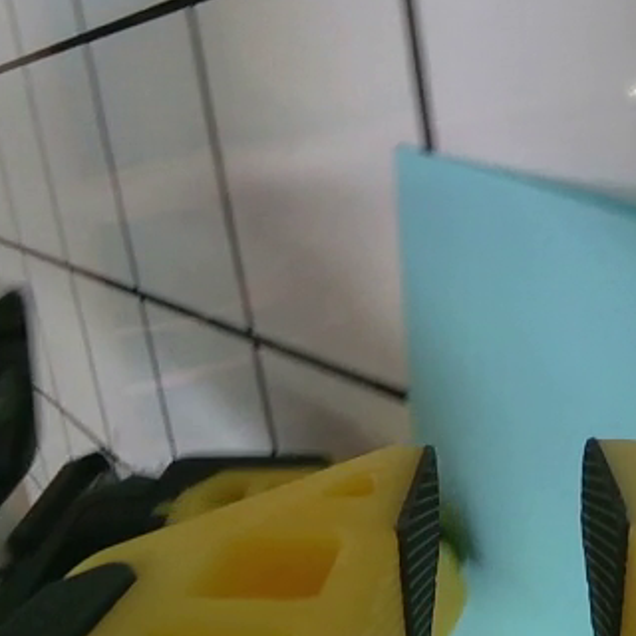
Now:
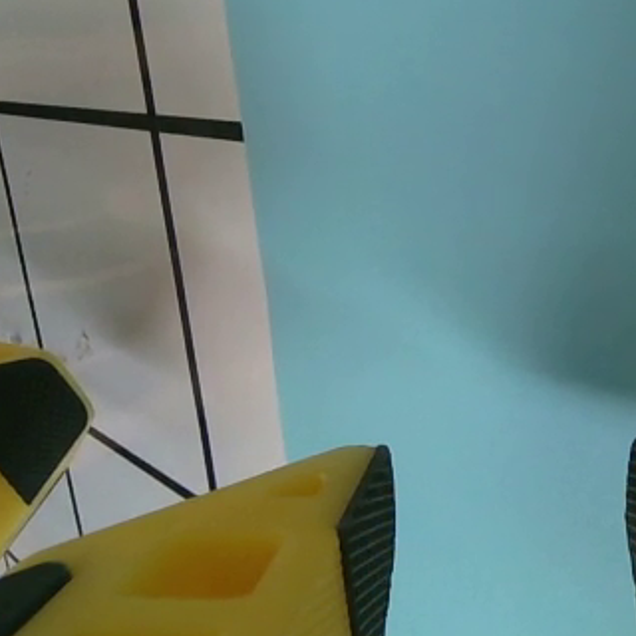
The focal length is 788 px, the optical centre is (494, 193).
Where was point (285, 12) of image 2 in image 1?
[333, 291]
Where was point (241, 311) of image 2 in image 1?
hidden
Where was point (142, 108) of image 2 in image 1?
[245, 326]
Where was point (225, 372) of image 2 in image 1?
hidden
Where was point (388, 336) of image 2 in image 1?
hidden
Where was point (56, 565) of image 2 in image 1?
on the gripper
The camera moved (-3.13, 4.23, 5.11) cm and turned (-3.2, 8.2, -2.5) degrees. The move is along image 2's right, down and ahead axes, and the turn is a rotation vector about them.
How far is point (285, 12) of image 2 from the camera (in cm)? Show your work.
In image 1: (333, 291)
Lens distortion: small
Without the rotation = (333, 291) rotated by (3.2, -8.2, 2.5) degrees = (209, 240)
Parallax in y = 240 - 12 = 228 px
Pixels from centre = 240 - 193 = 47 px
Depth = (focal length * move down - pixels from centre * move ahead) / parallax = (788 * 4.23 - 47 * 5.11) / 228 = (3333.24 - 240.17) / 228 = 3093.07 / 228 = 13.6 cm
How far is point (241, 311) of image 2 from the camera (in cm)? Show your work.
In image 1: hidden, so can't triangulate
Estimated depth ≈ 16.7 cm
